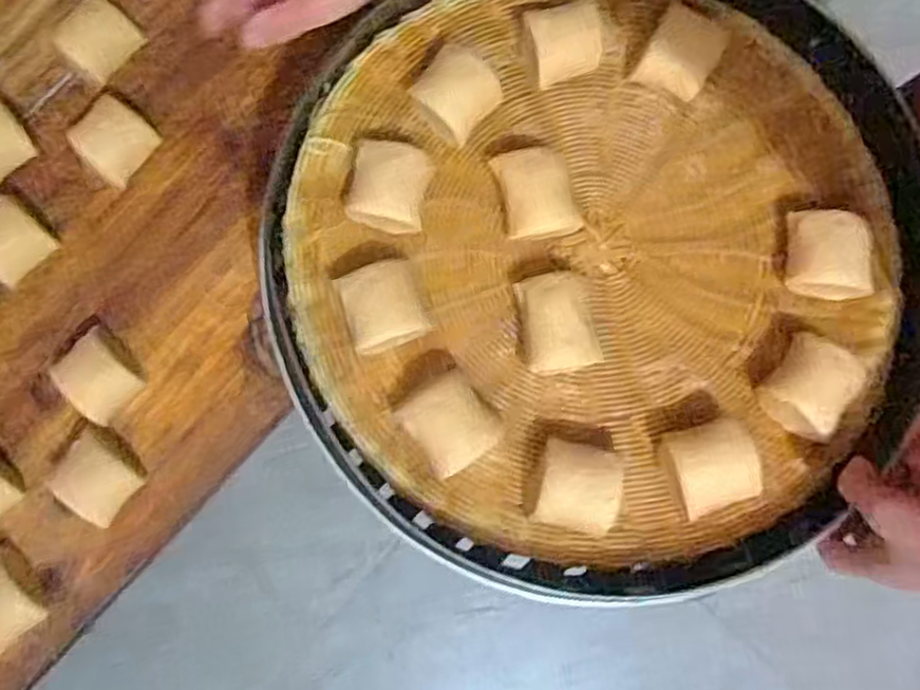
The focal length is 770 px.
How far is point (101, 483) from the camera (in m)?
0.547
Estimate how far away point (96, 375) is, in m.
0.557
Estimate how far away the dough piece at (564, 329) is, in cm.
53.0
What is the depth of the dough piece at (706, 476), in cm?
51.1
